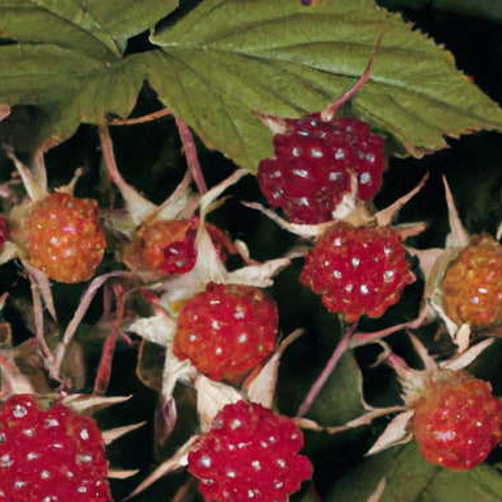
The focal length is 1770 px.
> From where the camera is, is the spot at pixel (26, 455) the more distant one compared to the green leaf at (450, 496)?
no
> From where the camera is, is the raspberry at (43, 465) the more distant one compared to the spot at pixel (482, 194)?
no
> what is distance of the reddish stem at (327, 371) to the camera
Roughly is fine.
approx. 20 cm
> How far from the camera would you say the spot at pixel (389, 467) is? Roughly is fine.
approx. 21 cm
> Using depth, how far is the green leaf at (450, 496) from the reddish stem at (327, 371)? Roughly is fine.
approx. 3 cm
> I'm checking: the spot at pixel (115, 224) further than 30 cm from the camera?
no
